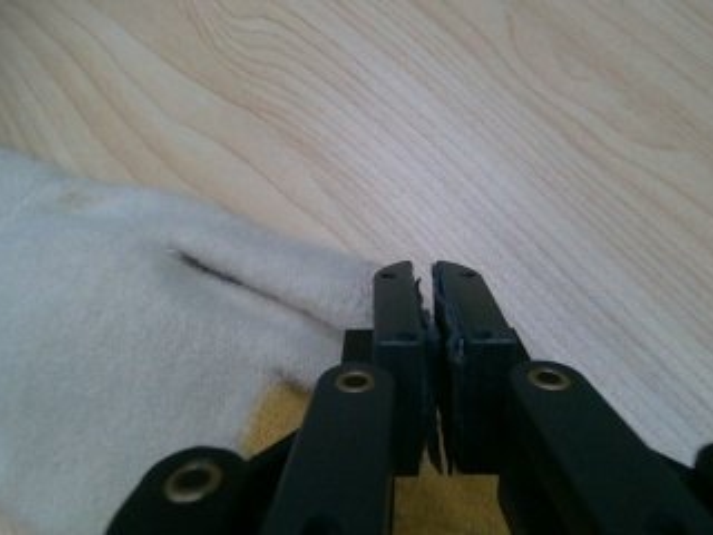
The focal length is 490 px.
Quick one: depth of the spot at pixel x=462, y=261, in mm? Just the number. 136
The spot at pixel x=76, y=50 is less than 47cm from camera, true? yes
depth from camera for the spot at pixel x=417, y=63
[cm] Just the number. 17.0
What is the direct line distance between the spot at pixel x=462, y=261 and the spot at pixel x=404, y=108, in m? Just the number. 0.059
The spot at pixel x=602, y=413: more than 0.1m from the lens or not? no
